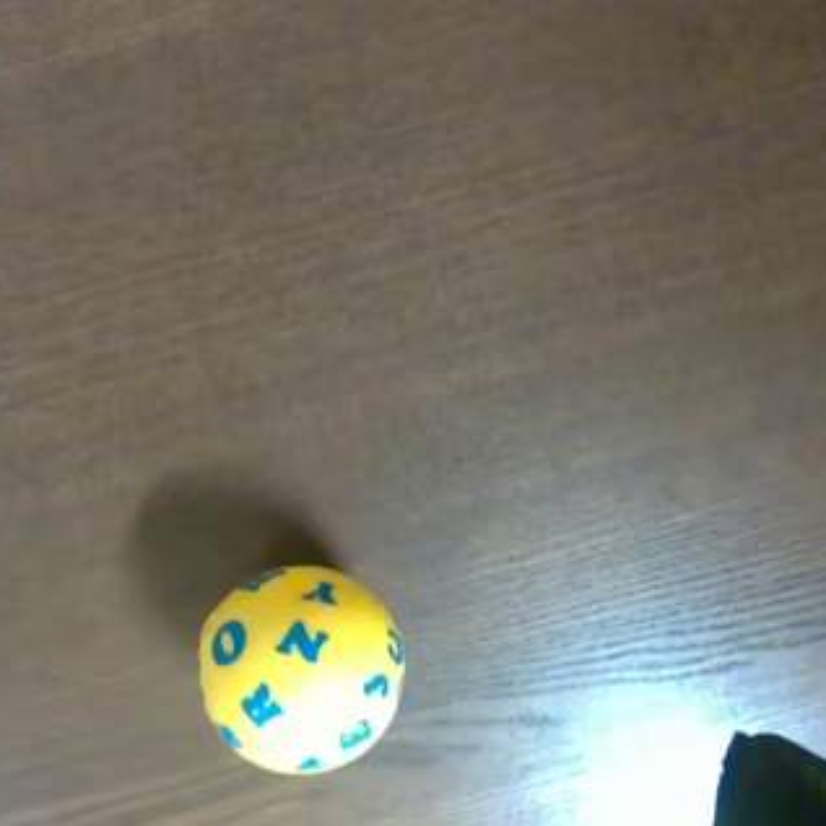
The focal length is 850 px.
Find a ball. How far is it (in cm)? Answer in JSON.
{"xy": [300, 668], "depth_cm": 24.6}
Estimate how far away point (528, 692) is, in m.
0.318
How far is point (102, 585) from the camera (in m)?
0.302
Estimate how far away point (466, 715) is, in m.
0.317
